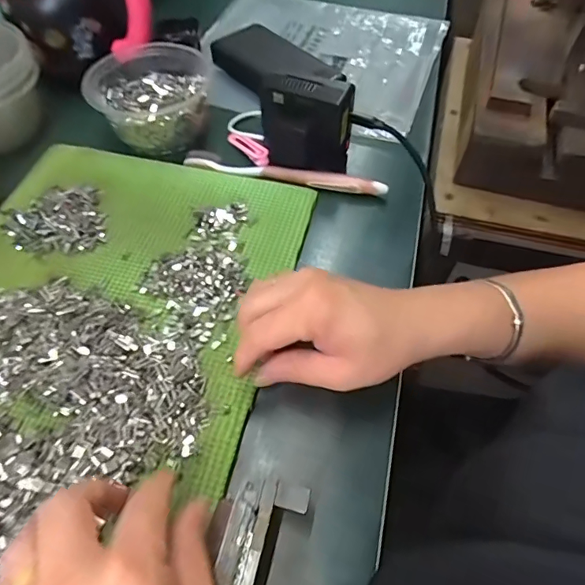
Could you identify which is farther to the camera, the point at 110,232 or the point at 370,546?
the point at 110,232

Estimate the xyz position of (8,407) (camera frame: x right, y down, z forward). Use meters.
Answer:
(-0.184, 0.074, 0.296)

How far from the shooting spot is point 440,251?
1.462 ft

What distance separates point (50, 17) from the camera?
1.521 ft

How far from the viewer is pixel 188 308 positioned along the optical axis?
0.334m

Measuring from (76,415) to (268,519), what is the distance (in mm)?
131

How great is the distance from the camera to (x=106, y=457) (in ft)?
0.895

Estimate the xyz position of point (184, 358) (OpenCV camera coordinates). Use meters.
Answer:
(-0.073, 0.045, 0.310)

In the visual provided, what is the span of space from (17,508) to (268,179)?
30.6 cm

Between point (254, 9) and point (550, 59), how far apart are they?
0.376m

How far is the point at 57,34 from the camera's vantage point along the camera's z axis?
1.494ft

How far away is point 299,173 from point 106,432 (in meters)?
0.265

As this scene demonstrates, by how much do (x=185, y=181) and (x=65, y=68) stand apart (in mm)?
212

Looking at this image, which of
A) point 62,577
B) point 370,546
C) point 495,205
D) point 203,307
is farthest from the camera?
point 495,205

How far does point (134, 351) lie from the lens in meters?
0.306

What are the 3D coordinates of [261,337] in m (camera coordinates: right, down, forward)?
(-0.017, 0.025, 0.254)

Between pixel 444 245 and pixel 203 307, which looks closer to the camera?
pixel 203 307

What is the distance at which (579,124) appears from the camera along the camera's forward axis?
38.3 centimetres

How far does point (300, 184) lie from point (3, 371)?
0.273 meters

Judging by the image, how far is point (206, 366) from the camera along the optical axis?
0.310m

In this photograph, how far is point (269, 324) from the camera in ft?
0.829

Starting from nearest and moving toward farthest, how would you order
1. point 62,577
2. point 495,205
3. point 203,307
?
1. point 62,577
2. point 203,307
3. point 495,205

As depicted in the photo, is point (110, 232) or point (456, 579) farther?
point (110, 232)
